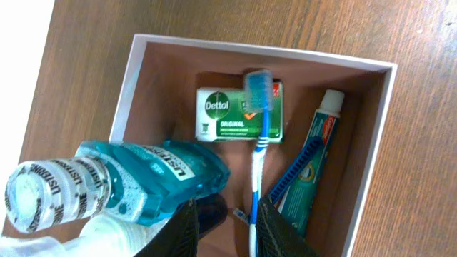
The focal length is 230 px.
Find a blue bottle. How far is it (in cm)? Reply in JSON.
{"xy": [127, 179], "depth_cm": 13.4}
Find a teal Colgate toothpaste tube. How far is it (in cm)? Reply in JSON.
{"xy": [295, 204], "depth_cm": 21.4}
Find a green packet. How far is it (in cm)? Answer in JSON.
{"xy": [224, 122], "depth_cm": 22.6}
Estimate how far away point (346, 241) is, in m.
0.134
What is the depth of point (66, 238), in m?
0.336
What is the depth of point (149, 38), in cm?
19.2
